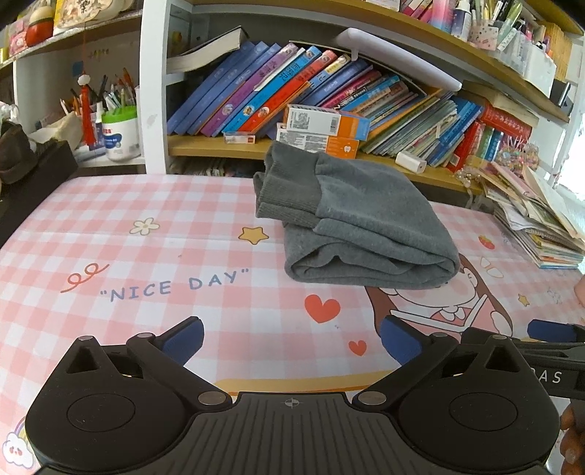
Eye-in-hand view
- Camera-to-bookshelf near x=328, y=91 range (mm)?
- about 425 millimetres
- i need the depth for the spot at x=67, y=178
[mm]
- about 378 millimetres
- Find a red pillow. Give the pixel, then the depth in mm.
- There isn't a red pillow in this view.
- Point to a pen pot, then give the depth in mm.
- x=121, y=123, 391 millimetres
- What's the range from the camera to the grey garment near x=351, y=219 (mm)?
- about 229 millimetres
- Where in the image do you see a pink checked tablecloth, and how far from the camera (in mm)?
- x=146, y=255, 265 millimetres
